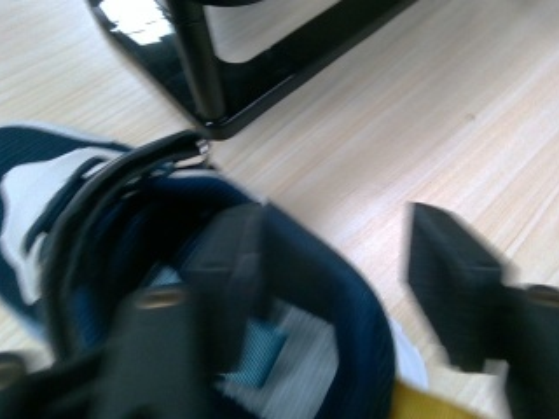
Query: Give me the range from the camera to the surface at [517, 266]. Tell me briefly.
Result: About 0.190 metres from the camera.
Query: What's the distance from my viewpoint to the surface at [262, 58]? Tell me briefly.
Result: Maybe 0.230 metres.
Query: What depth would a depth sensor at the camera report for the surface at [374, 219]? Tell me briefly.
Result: 0.202 metres or so.
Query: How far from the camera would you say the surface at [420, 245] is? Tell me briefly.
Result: 0.090 metres from the camera.
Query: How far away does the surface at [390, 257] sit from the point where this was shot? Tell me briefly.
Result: Estimated at 0.193 metres.
